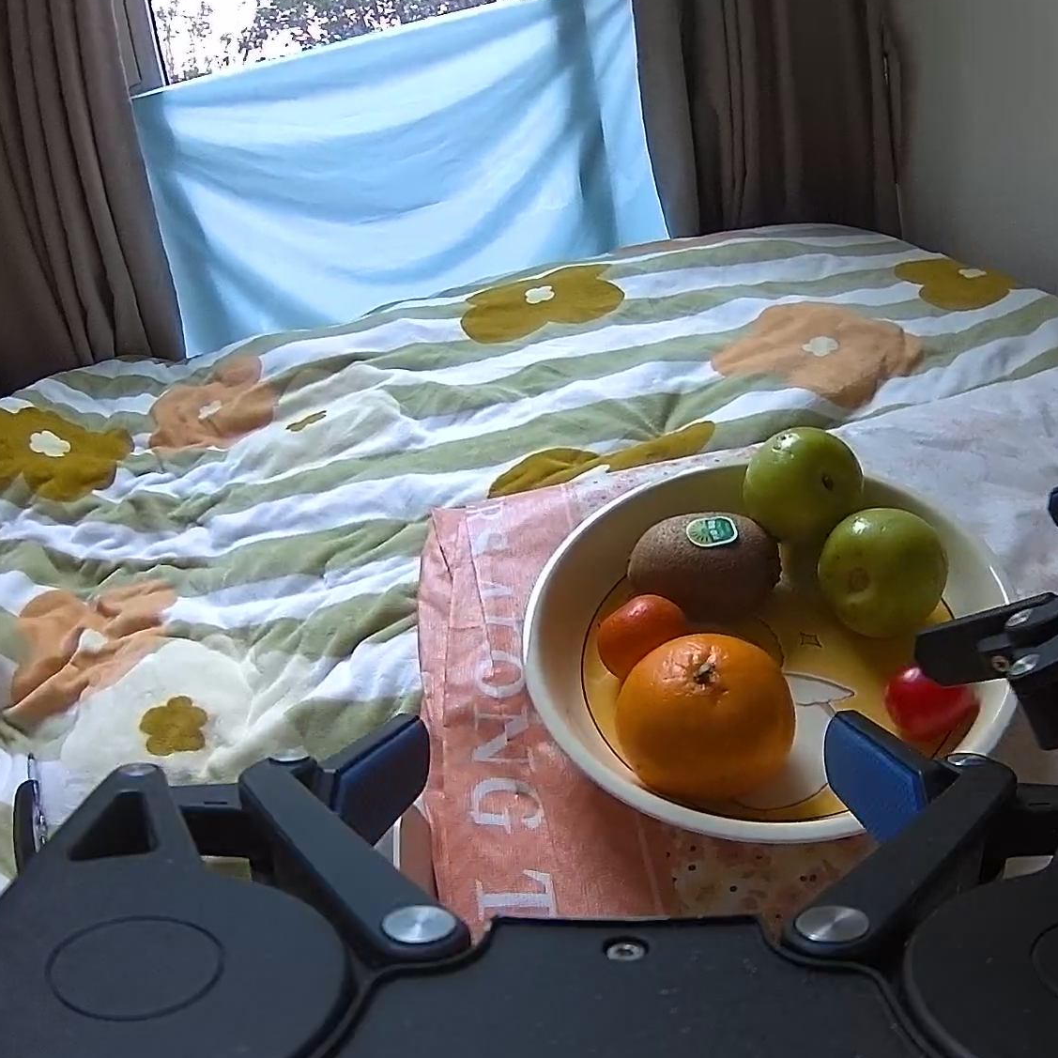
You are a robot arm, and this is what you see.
the red tomato @ <924, 710> depth (from camera):
0.23 metres
direct distance the flowered quilt @ <168, 566>–the red tomato @ <924, 710>:
0.83 metres
estimated width of the orange @ <705, 714>:
0.06 metres
